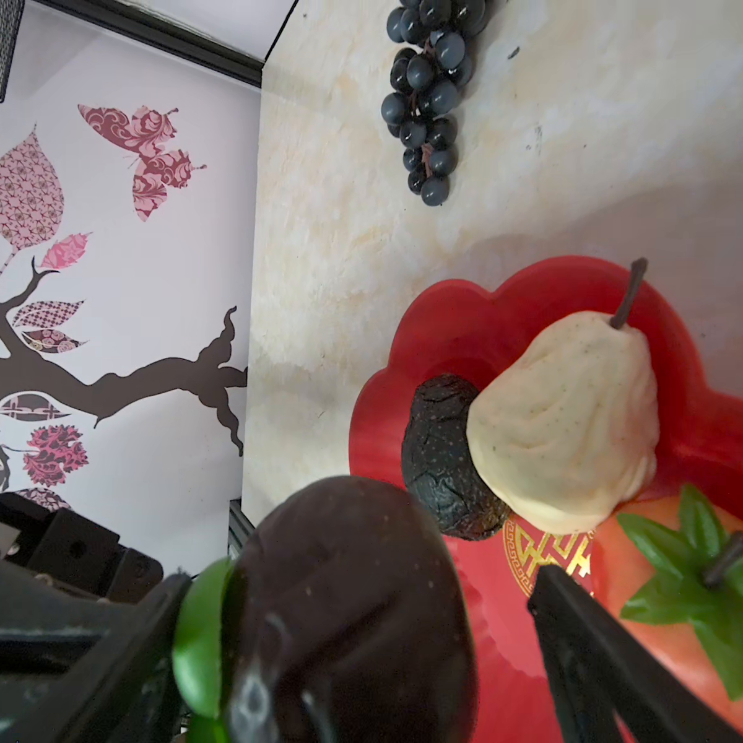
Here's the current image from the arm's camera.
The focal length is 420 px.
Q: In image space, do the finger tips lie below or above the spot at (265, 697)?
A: above
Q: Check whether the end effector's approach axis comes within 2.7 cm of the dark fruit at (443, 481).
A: no
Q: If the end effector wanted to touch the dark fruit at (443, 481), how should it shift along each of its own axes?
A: right by 3.7 cm; down by 5.4 cm; forward by 9.5 cm
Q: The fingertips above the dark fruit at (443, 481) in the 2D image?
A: no
